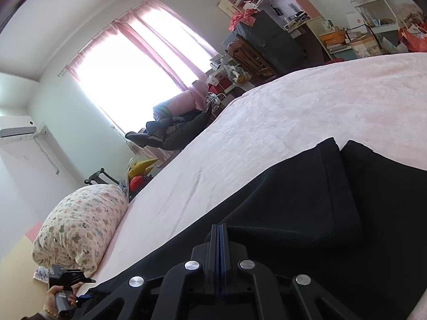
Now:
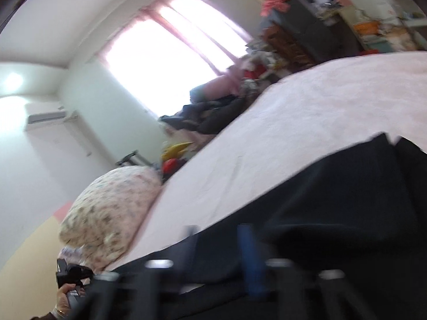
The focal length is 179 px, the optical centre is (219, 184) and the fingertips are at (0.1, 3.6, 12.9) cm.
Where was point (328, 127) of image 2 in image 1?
[282, 137]
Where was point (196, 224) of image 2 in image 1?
[158, 240]
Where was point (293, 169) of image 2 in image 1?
[246, 180]
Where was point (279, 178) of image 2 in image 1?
[233, 190]
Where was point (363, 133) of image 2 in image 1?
[314, 141]
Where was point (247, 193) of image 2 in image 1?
[204, 206]
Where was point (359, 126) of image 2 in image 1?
[312, 134]
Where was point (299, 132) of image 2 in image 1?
[255, 145]
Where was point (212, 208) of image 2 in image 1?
[173, 223]
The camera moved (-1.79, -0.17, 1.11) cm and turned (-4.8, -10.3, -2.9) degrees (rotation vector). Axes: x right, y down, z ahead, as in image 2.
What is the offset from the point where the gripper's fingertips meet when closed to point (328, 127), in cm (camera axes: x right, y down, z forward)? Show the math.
In image 1: (282, 137)
Lens distortion: too large to triangulate
Depth by eye ~ 24.0 cm
Right of the camera ~ 17.7 cm
Down from the camera ~ -9.3 cm
Offset = (right, down, depth) - fingertips = (17.7, -9.3, 24.0) - (0.1, 3.6, 12.9) = (17.6, -12.9, 11.1) cm
If I closed now, would that point be between the fingertips? no
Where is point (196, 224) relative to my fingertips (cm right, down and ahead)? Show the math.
In image 1: (158, 240)
Lens distortion: small
With the camera's turn undone = (158, 240) rotated by (4.8, 10.3, 2.9) degrees = (191, 220)
Disparity in x = 191 - 196 = -5 px, too small to triangulate
Depth by eye ~ 35.2 cm
Right of the camera ~ -4.8 cm
Down from the camera ~ 8.1 cm
Offset = (right, down, depth) - fingertips = (-4.8, 8.1, 35.2) - (0.1, 3.6, 12.9) = (-4.9, 4.5, 22.3) cm
If I closed now, would that point be between the fingertips? no
